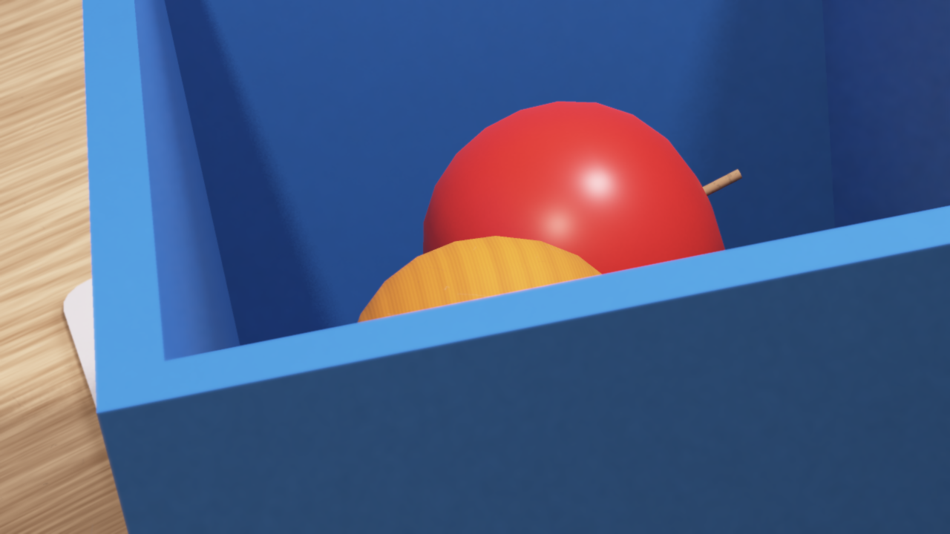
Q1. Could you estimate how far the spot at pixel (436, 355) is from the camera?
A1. About 13.2 inches from the camera.

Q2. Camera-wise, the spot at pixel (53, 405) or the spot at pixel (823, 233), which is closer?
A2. The spot at pixel (823, 233) is nearer.

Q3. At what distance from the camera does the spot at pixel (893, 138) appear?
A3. About 23.5 inches.

